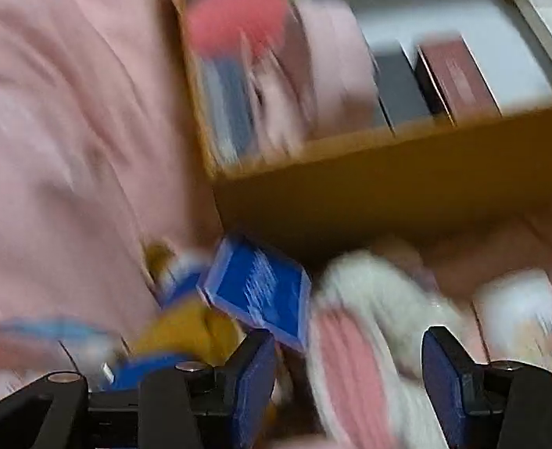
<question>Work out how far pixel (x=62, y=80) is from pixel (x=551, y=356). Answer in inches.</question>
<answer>11.1 inches</answer>
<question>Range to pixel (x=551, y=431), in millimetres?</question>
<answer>75 millimetres</answer>
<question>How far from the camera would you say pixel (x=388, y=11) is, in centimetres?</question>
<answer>38.2 centimetres</answer>
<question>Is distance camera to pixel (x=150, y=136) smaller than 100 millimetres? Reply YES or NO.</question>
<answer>NO</answer>
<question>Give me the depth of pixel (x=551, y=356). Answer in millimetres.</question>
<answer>253 millimetres</answer>
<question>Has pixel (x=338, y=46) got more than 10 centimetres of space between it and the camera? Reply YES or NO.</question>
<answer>YES</answer>
